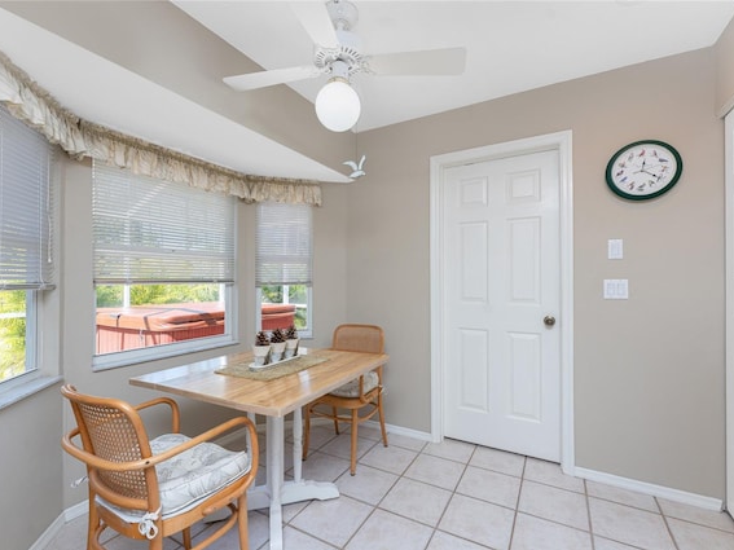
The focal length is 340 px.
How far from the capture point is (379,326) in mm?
2868

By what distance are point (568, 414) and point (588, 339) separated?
0.51 meters

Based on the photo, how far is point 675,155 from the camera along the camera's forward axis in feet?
6.16

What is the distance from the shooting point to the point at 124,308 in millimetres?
2144

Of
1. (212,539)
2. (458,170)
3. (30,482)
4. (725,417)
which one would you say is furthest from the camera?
(458,170)

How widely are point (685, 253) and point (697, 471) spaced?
4.01 ft

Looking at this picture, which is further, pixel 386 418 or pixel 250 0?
pixel 386 418

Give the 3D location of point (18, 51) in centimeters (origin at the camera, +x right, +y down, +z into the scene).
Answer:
(-128, -82, 124)

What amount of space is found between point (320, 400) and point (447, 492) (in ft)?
3.21

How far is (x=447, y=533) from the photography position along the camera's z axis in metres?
1.66

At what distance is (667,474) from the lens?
1.92 metres

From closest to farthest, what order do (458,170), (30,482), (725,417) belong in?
(30,482)
(725,417)
(458,170)

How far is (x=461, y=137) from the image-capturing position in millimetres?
2525

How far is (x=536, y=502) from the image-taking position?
1.90 metres

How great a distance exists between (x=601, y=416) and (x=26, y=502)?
303cm

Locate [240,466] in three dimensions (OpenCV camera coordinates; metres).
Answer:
(-0.52, 0.78, 1.37)

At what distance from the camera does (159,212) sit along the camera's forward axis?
2.26 m

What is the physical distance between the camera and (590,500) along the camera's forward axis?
6.28 ft

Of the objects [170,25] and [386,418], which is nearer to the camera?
[170,25]

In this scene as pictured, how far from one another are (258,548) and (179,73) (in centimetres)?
225

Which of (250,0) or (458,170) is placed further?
(458,170)

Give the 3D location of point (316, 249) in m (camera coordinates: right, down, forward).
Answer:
(-0.45, -0.23, 3.00)

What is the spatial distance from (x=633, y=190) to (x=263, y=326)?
280cm
